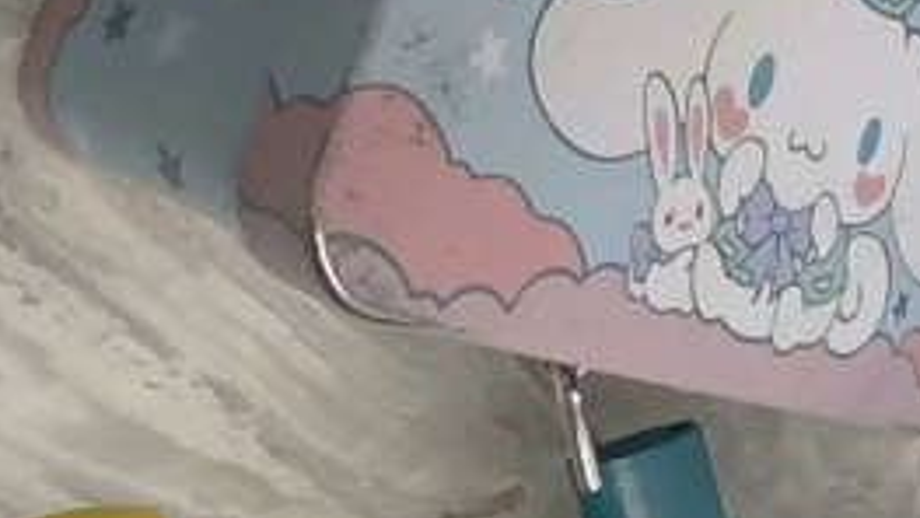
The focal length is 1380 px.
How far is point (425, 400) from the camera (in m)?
0.268
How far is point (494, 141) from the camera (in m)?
0.164
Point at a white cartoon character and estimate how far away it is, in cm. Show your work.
Location: (662, 250)
Opposite edges: (667, 310), (687, 94)
Size in pixels = sqrt((687 - 667)**2 + (310 - 94)**2) = 217 px
Real size ~ 3.1 cm
Distance from the camera = focal length * real size / size in pixels = 1380 * 3.1 / 217 = 19.7 cm
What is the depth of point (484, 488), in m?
0.286
